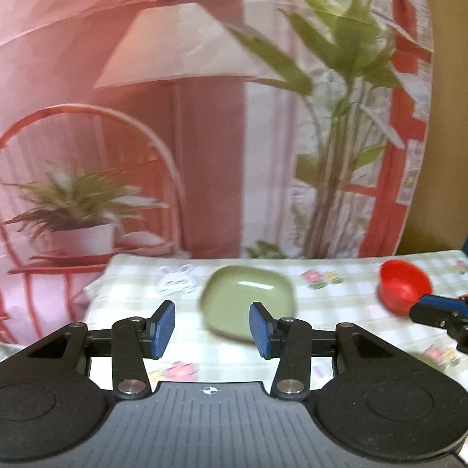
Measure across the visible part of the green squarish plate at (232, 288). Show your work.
Physical size ≈ 14.3 cm
Opposite edges: (201, 295), (296, 312)
Apparent size = √((296 - 201)² + (312 - 295)²) = 97 px
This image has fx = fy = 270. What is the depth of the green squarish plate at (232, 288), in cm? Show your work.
Distance from the camera = focal length × physical size / apparent size = 270 × 14.3 / 97 = 39.8 cm
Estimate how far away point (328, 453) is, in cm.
3.5
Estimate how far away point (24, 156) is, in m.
0.352
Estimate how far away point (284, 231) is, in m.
0.518
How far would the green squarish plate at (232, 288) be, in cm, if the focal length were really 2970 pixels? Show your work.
Distance from the camera = focal length × physical size / apparent size = 2970 × 14.3 / 97 = 437.8 cm
